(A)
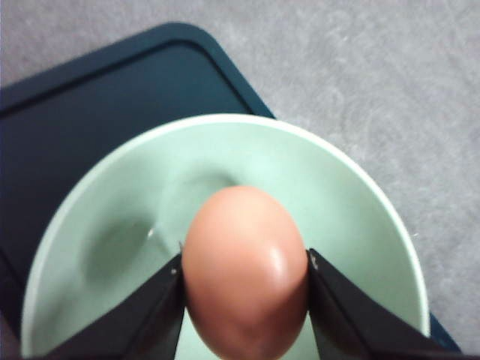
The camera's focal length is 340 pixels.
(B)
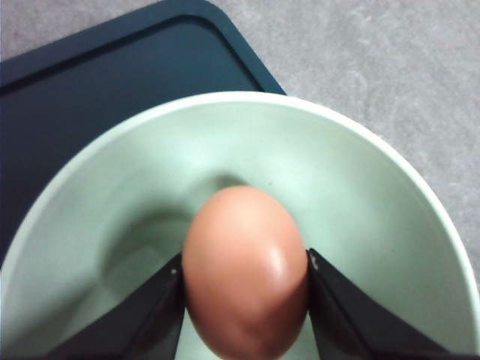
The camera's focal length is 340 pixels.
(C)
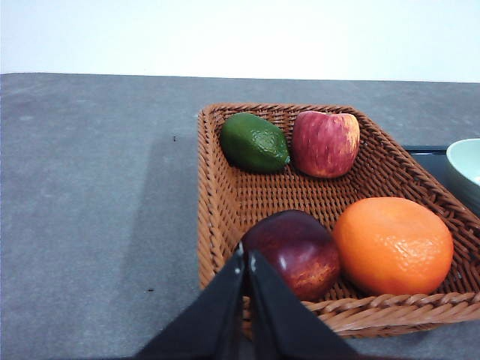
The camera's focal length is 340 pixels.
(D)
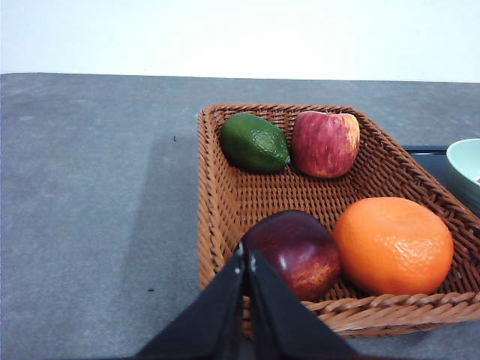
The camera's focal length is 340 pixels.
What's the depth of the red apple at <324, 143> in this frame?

33.5 cm.

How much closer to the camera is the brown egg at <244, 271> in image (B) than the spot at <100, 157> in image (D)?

30.9 cm.

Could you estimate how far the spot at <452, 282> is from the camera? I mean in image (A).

20.5 cm.

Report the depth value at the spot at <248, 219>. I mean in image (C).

31.0 cm.

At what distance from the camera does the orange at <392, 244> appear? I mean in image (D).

21.2 cm.

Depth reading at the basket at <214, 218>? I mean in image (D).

22.4 cm.

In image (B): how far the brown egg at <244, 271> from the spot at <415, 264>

6.6 cm.

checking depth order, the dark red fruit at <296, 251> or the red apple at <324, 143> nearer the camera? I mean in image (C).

The dark red fruit.

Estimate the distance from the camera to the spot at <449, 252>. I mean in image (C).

21.6 cm.

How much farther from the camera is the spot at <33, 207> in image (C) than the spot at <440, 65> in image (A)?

5.7 cm.

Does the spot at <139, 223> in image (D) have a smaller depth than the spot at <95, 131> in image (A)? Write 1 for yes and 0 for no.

0

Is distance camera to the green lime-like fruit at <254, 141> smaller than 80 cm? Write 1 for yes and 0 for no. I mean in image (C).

1

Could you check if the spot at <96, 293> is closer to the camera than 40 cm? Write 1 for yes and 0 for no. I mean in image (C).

1

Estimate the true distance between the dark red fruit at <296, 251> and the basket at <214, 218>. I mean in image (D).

5.9 cm.

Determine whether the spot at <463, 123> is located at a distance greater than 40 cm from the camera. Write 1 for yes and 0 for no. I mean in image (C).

1

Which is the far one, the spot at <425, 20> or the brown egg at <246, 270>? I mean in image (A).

The spot at <425, 20>.

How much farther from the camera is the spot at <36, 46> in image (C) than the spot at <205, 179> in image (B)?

48.5 cm.

